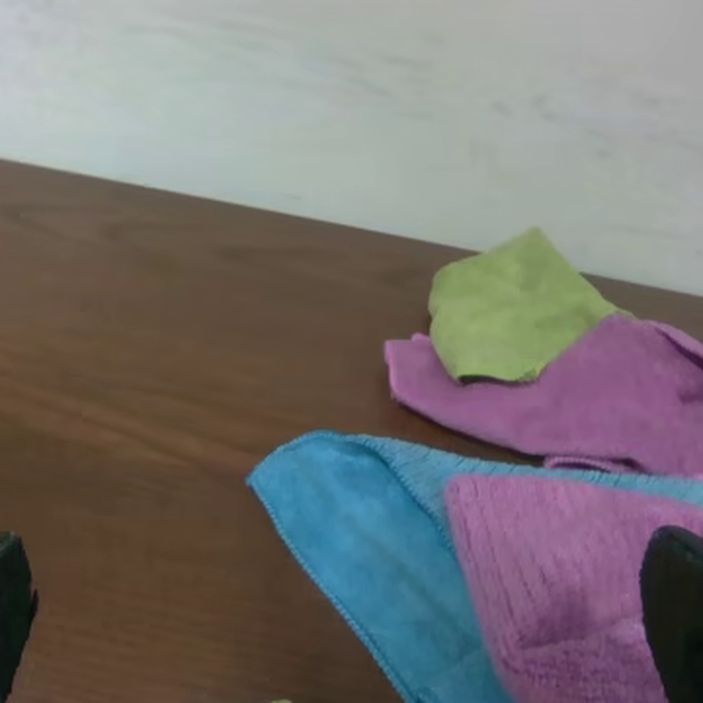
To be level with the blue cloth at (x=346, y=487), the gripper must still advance 7.6 inches.
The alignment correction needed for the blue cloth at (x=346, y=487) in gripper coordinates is 0.4 inches right and 5.0 inches down.
